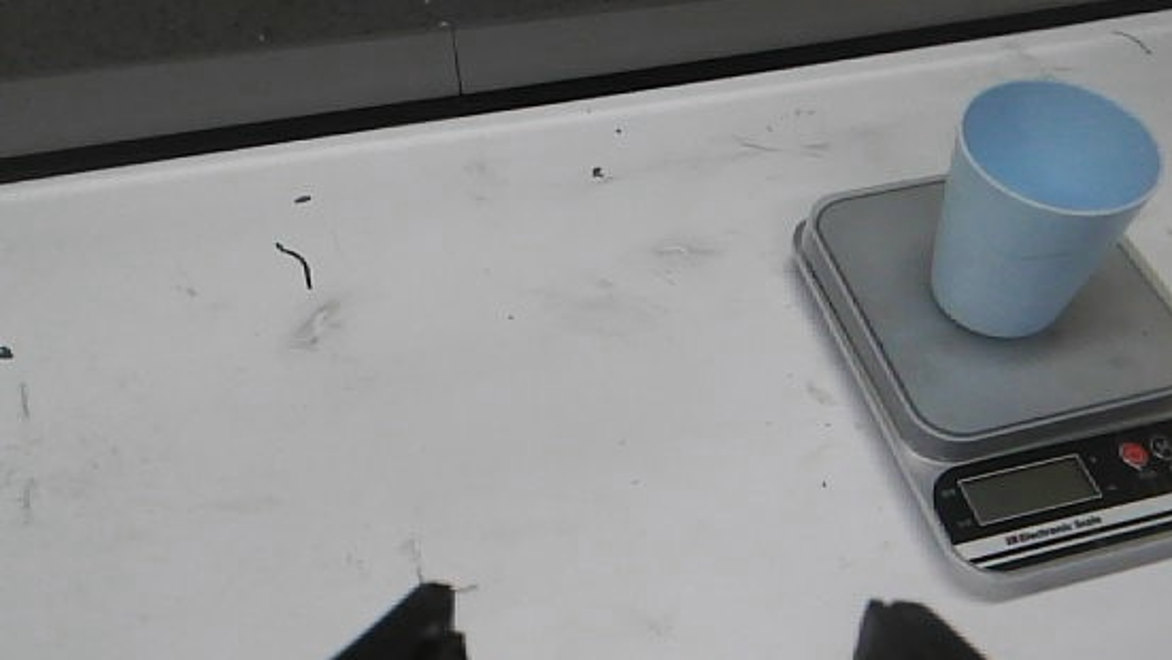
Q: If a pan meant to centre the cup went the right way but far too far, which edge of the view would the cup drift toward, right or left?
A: Left.
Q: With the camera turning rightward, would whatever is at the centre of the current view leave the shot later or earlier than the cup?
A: Earlier.
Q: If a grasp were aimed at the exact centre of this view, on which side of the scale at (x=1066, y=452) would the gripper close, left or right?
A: Left.
